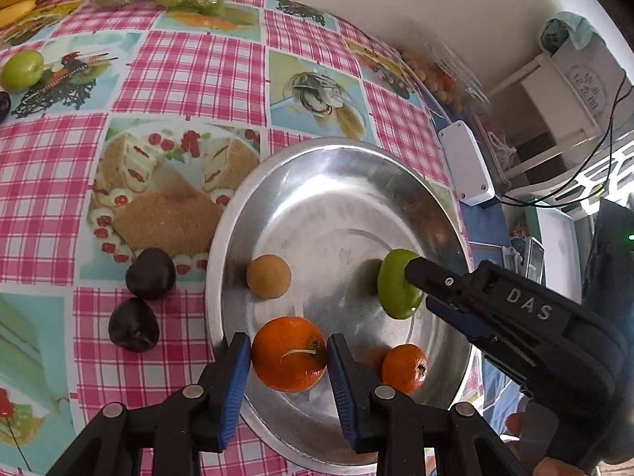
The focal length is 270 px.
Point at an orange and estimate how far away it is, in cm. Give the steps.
Pixel: (289, 345)
Opposite edges: (288, 316), (288, 392)
Apparent size = 392 - 316 = 76 px
Physical size: about 3.5 cm
Depth = focal length * physical size / apparent size = 270 * 3.5 / 76 = 12.4 cm
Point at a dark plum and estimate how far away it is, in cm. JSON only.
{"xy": [133, 329], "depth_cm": 11.4}
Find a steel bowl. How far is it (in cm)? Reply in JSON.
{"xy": [328, 204], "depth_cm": 20.0}
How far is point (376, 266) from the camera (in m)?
0.21
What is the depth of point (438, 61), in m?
0.28
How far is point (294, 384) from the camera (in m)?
0.11
